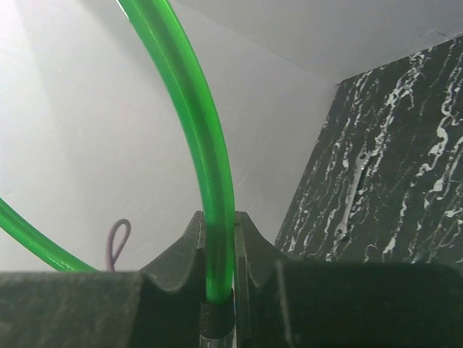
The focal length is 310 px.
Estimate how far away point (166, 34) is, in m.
0.092
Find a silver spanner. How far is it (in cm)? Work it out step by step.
Position in the image: (362, 159)
Opposite edges: (339, 237), (364, 152)
Size in pixels = √((364 − 339)² + (237 − 152)²) = 89 px
Actual size ≈ 17.6 cm
Distance from the camera = focal length × actual size / size in pixels = 310 × 17.6 / 89 = 61.3 cm
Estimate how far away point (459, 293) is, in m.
0.037
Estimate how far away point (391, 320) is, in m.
0.035
